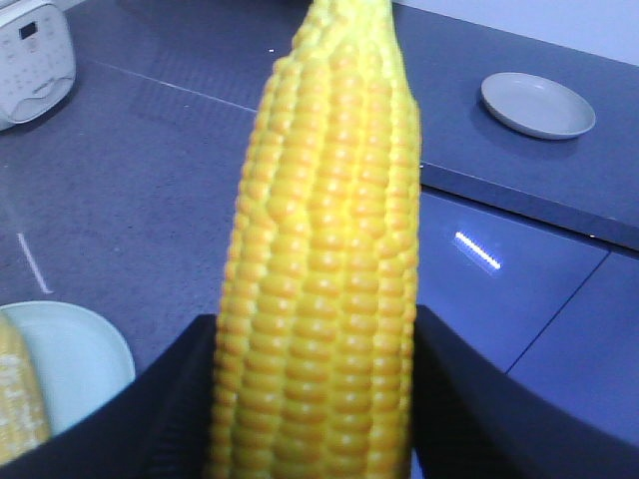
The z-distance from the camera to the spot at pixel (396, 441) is 6.7 centimeters.
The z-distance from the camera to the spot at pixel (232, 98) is 79.2 centimeters.
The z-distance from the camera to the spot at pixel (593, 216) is 74.5 centimeters.
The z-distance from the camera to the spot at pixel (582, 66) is 106.1 centimeters.
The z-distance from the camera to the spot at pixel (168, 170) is 65.6 centimeters.
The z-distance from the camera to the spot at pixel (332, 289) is 9.3 centimeters.
